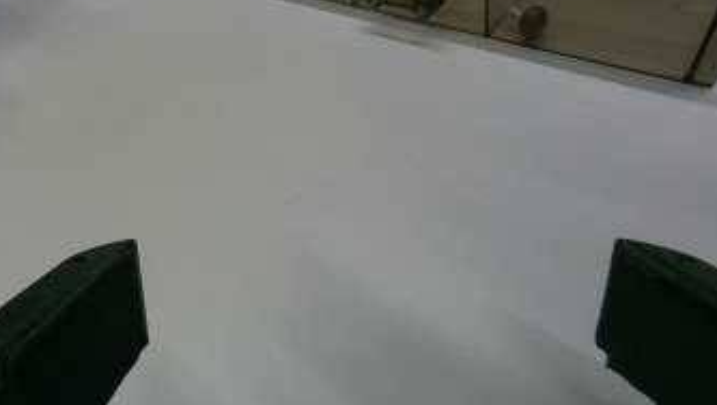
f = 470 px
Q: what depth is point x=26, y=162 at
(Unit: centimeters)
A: 21.2
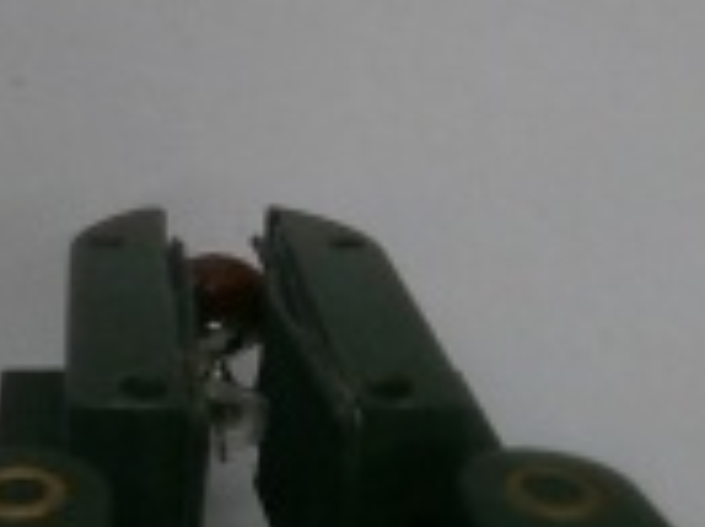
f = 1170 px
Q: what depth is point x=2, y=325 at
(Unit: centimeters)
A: 12.5
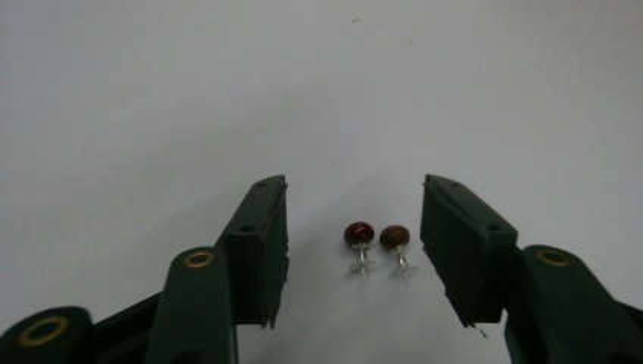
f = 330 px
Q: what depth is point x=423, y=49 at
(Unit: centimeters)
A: 19.0
